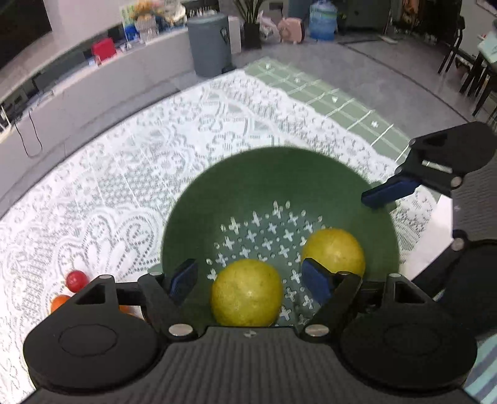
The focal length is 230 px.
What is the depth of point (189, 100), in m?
0.426
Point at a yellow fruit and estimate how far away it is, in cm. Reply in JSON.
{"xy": [247, 291], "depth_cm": 17.4}
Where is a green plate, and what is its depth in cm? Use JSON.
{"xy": [257, 204], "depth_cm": 27.1}
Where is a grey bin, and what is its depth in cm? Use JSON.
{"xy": [209, 31], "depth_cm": 102.2}
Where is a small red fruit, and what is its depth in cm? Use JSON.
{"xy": [76, 279], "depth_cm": 21.4}
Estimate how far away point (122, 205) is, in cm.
29.7
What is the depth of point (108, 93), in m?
1.100
